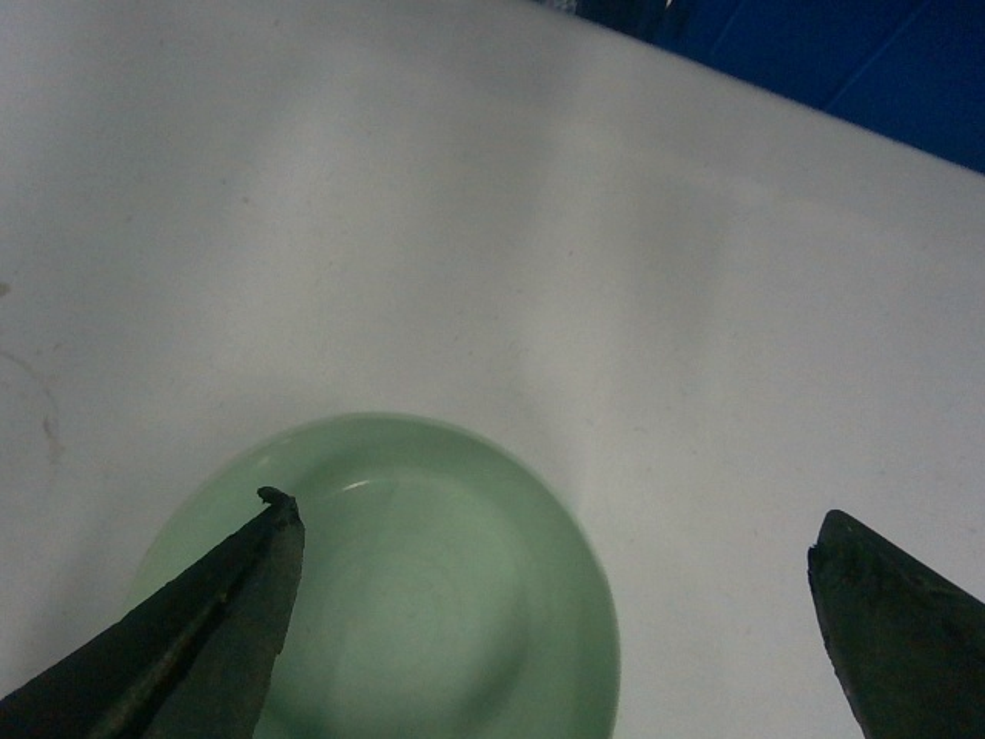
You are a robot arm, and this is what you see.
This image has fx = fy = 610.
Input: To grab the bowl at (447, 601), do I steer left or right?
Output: left
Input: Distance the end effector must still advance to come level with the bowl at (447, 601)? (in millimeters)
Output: 52
